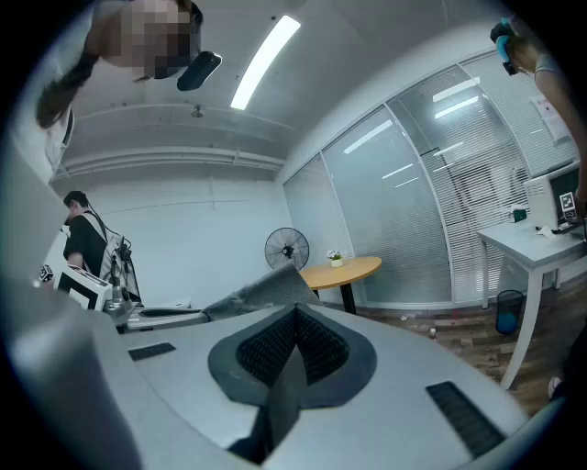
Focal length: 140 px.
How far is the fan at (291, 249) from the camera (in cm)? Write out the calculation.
True span ≈ 72.6 cm
Endpoints: (265, 249), (308, 249)
Apparent span = 308 − 265 = 43 px
Distance = focal length × true span / apparent span = 140 × 72.6 / 43 = 236.4 cm
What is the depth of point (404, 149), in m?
1.102
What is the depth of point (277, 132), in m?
2.492
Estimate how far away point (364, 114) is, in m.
1.307
